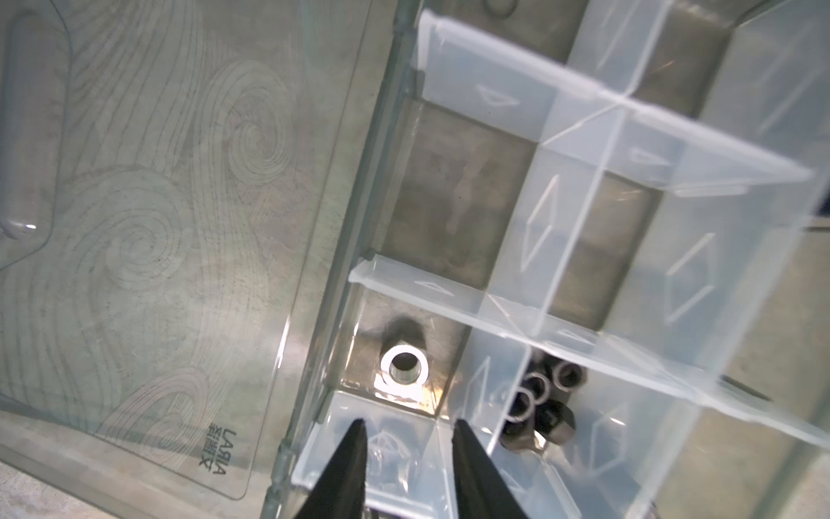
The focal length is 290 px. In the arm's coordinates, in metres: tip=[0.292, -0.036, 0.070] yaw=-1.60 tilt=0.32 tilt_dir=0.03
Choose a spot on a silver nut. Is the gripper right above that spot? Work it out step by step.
Silver nut: pixel (402, 364)
Where the gripper would land: (409, 358)
Offset right in the picture ≈ -0.004 m
Offset up in the picture ≈ -0.007 m
Picture right, in the arm's axes = (cos(yaw), sin(yaw)) = (cos(-1.60), sin(-1.60)) = (-0.029, -1.000)
Picture up, in the arm's axes = (-sin(yaw), cos(yaw)) = (1.000, -0.029)
Move = offset right * picture right + offset up * picture up = -0.004 * (-0.029, -1.000) + (-0.007) * (1.000, -0.029) = (-0.007, 0.004) m
Goal = tip + move = (0.292, -0.036) + (-0.007, 0.004) = (0.285, -0.032) m
Length of the move = sqrt((-0.007)^2 + 0.004^2) = 0.008 m
Lined up (within 0.02 m)? 0.008 < 0.02, so yes
